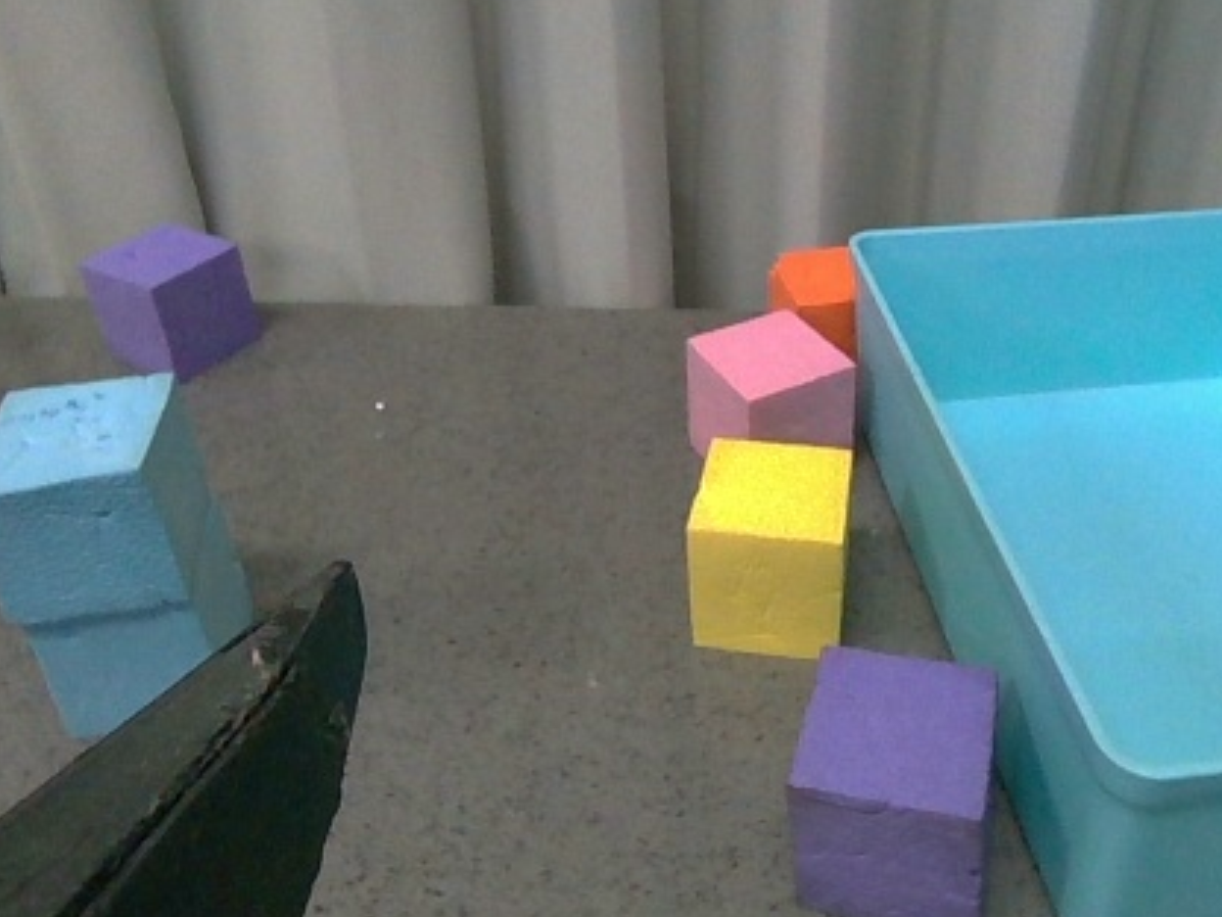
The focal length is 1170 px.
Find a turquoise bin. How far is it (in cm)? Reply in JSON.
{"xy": [1144, 421], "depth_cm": 60.5}
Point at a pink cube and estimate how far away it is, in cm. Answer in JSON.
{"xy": [771, 377], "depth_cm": 52.9}
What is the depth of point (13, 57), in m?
0.628
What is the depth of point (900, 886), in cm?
35.2
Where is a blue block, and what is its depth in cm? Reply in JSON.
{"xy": [86, 506], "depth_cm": 37.7}
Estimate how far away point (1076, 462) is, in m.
0.575
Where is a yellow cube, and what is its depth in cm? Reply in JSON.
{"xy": [771, 501], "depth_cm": 44.4}
